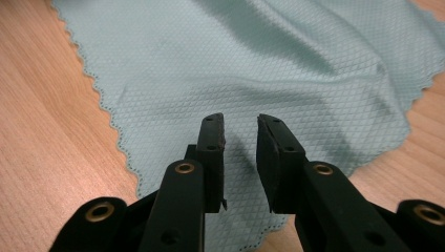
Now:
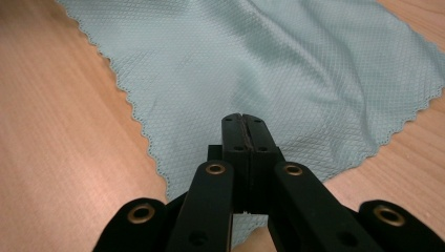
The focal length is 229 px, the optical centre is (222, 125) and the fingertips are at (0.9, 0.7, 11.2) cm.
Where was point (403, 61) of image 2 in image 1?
[399, 34]
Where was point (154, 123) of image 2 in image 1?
[125, 112]
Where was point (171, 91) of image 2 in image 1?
[145, 77]
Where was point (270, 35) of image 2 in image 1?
[257, 13]
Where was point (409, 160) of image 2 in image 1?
[409, 153]
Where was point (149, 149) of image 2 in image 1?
[119, 142]
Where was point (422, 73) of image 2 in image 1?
[420, 46]
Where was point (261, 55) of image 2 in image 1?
[251, 36]
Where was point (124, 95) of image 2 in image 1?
[91, 81]
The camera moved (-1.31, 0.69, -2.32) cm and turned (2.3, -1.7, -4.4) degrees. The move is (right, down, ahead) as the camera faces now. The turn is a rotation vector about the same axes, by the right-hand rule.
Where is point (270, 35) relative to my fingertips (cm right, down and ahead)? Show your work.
Same point in image 1: (257, 13)
Lens distortion: small
Without the rotation = (257, 13) rotated by (-2.3, 1.7, 4.4) degrees = (271, 27)
Shift in y = 27 - 35 = -8 px, too small to triangulate
Depth ≈ 17.8 cm
Right of the camera = (x - centre x) · depth / focal length = (270 - 222) · 17.8 / 229 = 3.7 cm
Down from the camera = (y - centre y) · depth / focal length = (35 - 125) · 17.8 / 229 = -7.0 cm
From the fingertips = (right, down, depth) - fingertips = (3.7, -7.0, 17.8) - (0.9, 0.7, 11.2) = (2.8, -7.7, 6.6) cm
Would the fingertips close on that exact spot? no
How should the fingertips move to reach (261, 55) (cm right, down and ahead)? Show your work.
Same point in image 1: (251, 36)
Lens distortion: small
Without the rotation = (251, 36) rotated by (-2.3, 1.7, 4.4) degrees = (264, 49)
Shift in y = 49 - 55 = -6 px, too small to triangulate
Depth ≈ 17.5 cm
Right of the camera = (x - centre x) · depth / focal length = (261 - 222) · 17.5 / 229 = 3.0 cm
Down from the camera = (y - centre y) · depth / focal length = (55 - 125) · 17.5 / 229 = -5.3 cm
From the fingertips = (right, down, depth) - fingertips = (3.0, -5.3, 17.5) - (0.9, 0.7, 11.2) = (2.1, -6.0, 6.3) cm
Would the fingertips close on that exact spot? no
